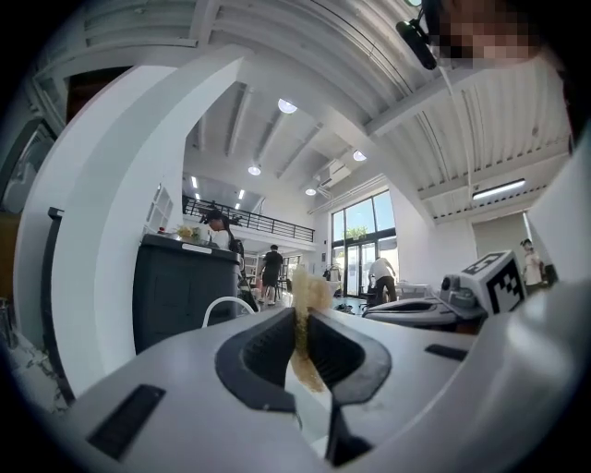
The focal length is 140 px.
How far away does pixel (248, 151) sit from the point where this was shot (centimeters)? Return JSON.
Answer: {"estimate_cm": 546.1}
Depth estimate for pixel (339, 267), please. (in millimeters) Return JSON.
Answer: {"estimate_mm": 6303}
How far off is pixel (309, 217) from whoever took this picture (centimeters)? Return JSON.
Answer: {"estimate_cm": 794.5}
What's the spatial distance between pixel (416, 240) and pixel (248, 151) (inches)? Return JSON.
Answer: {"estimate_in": 286.8}
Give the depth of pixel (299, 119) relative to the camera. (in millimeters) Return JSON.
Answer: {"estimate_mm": 3830}
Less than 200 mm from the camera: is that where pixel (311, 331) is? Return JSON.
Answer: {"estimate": true}
